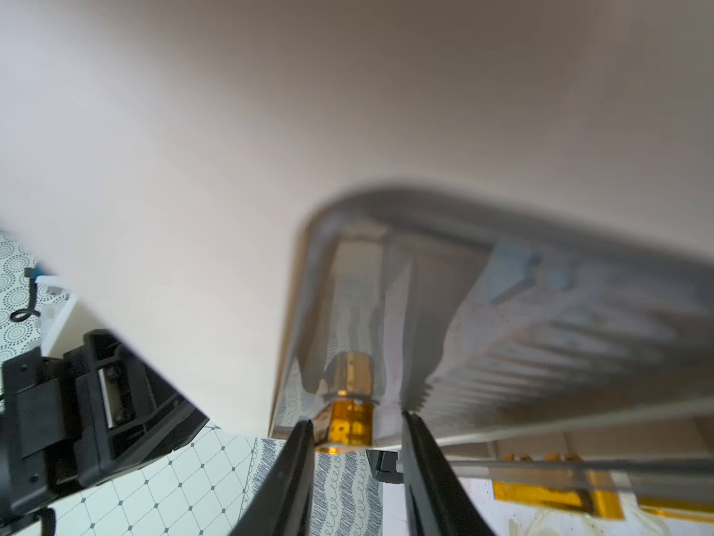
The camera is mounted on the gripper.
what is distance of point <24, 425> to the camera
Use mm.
That's 131 millimeters.
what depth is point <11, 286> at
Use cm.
Depth: 60.4 centimeters.
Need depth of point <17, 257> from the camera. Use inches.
It's roughly 24.8 inches from the lens.
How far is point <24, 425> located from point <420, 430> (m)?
roughly 0.171 meters
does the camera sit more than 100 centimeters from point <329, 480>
No.
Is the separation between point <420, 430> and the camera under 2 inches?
No.
